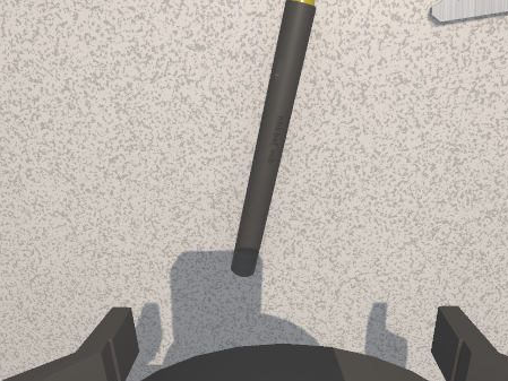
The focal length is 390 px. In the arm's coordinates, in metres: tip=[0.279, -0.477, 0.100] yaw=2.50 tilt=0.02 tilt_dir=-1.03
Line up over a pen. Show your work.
Pen: at (276, 117)
Where the gripper would land: (284, 256)
Offset right in the image ≈ -0.002 m
Offset up in the image ≈ 0.062 m
Image right, in the arm's axes = (cos(yaw), sin(yaw)) = (cos(2.50), sin(2.50)) = (-0.801, 0.598)
Image up, in the arm's axes = (-sin(yaw), cos(yaw)) = (-0.598, -0.801)
Move = offset right × image right + offset up × image up = -0.002 × (-0.801, 0.598) + 0.062 × (-0.598, -0.801) = (-0.035, -0.051) m
New position = tip + move = (0.279, -0.477) + (-0.035, -0.051) = (0.244, -0.528) m
Length of the move = √((-0.035)² + (-0.051)²) = 0.062 m
Lined up already (within 0.02 m)? 0.062 ≥ 0.02, so no
